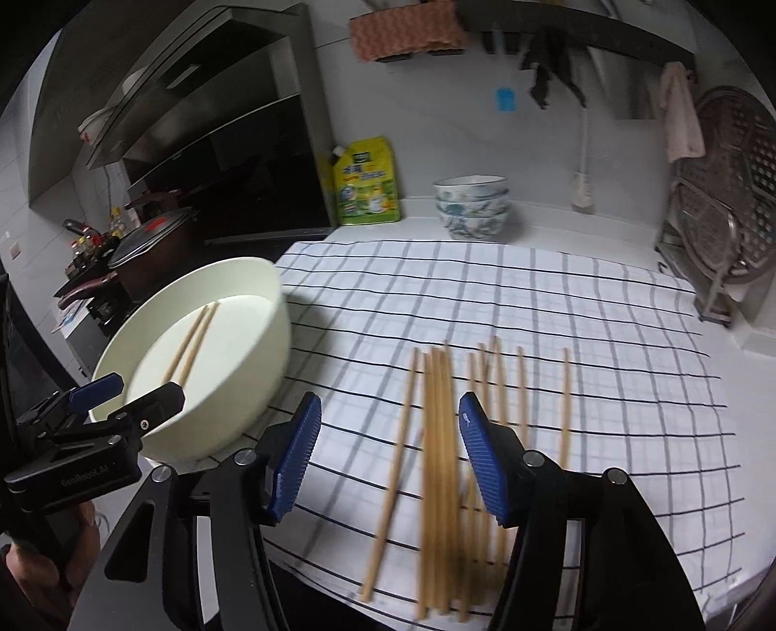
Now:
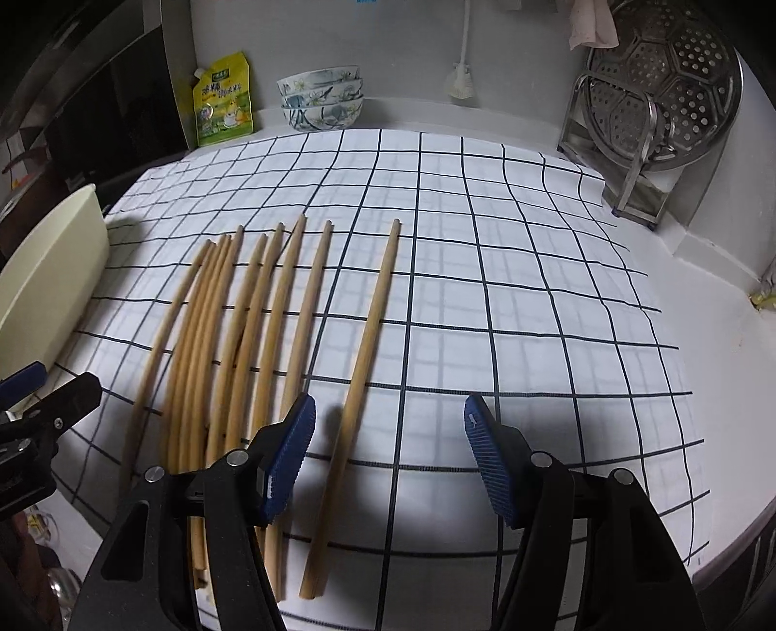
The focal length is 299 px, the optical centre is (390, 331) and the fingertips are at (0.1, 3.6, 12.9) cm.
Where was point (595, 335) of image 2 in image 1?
[683, 432]
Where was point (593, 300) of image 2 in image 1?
[684, 406]
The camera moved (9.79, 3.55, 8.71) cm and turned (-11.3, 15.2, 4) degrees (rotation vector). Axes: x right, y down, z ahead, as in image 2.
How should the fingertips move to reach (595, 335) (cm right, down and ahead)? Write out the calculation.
Match in image 1: (683, 432)
Lens distortion: too large to triangulate
Depth: about 15.8 cm
Right of the camera: about 13.1 cm
Down from the camera: about 0.3 cm
Offset = (right, down, depth) - fingertips = (13.1, 0.3, 15.8) - (0.1, 3.6, 12.9) = (13.0, -3.3, 2.9) cm
Would closing now pinch that exact spot? no
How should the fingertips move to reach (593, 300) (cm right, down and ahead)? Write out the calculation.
Match in image 1: (684, 406)
Lens distortion: too large to triangulate
Depth: about 17.5 cm
Right of the camera: about 14.5 cm
Down from the camera: about -2.2 cm
Offset = (right, down, depth) - fingertips = (14.5, -2.2, 17.5) - (0.1, 3.6, 12.9) = (14.4, -5.8, 4.6) cm
Would closing now pinch that exact spot? no
